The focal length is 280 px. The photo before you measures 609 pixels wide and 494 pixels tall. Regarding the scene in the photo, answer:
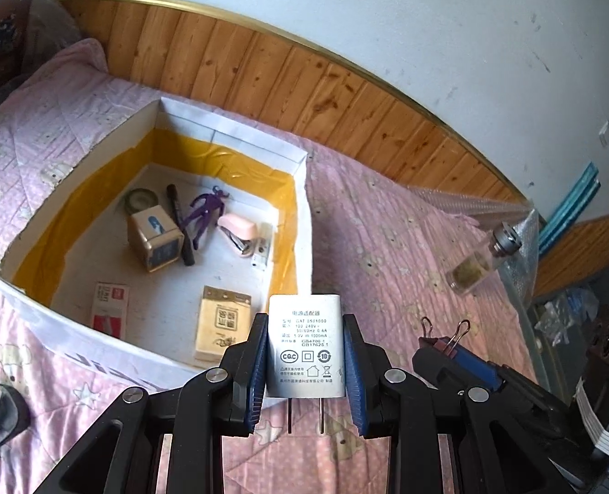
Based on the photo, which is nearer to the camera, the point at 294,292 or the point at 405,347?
the point at 294,292

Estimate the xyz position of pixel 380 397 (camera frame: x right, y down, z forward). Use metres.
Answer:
(0.022, 0.044, 0.071)

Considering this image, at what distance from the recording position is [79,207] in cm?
20.4

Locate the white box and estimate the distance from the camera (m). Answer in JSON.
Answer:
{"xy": [302, 175], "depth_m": 0.340}

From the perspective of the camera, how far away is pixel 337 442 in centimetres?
25.0

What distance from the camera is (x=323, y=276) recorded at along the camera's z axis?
40.6 centimetres

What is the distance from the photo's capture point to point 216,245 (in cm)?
35.2

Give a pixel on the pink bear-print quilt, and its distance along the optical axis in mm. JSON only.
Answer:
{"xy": [398, 248], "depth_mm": 553}

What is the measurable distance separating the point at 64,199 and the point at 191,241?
0.581ft

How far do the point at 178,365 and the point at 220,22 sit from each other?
2.119ft

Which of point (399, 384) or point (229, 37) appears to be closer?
point (399, 384)

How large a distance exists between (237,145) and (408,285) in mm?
372

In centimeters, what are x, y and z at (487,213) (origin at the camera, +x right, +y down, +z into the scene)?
(63.0, -11.7, 81.9)

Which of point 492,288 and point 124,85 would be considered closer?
point 124,85

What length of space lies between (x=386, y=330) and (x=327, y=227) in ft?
0.647

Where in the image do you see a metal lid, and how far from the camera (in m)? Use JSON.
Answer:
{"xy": [505, 240], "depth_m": 0.458}

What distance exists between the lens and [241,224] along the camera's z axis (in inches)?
13.35

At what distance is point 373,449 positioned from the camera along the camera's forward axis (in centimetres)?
26.0

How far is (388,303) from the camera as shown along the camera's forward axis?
43.1cm

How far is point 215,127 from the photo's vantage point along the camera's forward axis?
1.096 feet

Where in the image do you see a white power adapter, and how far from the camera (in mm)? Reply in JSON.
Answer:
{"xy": [304, 345], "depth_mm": 101}
